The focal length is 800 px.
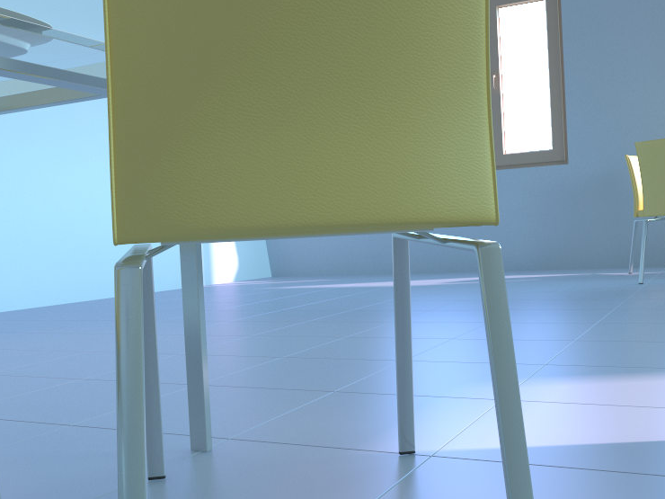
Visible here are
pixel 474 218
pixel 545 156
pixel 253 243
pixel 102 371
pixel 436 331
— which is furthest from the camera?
pixel 253 243

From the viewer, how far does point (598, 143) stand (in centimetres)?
529

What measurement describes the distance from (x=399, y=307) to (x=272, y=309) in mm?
2476

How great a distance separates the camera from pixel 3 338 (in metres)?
2.99

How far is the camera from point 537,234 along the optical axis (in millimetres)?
5495

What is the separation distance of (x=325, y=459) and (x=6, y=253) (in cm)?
361

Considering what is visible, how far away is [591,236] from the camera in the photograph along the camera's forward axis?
5.34 metres

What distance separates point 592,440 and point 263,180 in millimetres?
752

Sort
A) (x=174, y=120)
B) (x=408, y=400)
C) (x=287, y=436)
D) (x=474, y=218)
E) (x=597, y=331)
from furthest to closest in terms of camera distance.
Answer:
(x=597, y=331) → (x=287, y=436) → (x=408, y=400) → (x=474, y=218) → (x=174, y=120)

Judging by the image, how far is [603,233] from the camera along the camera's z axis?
530cm

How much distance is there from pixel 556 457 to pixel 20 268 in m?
3.84

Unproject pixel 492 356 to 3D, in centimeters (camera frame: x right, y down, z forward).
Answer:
(15, 10, 75)

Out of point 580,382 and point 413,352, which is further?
point 413,352

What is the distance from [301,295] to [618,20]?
2.82m

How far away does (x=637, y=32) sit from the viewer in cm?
515

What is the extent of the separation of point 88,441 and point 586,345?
1.32 m

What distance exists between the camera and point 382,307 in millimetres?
3447

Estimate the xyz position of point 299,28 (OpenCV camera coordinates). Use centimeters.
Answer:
(-3, -19, 70)

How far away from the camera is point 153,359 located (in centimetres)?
109

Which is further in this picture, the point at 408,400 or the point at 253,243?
the point at 253,243

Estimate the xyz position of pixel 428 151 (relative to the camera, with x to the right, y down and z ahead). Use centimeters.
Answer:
(9, -9, 74)

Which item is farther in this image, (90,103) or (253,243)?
(253,243)

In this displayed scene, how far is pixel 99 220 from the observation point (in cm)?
489
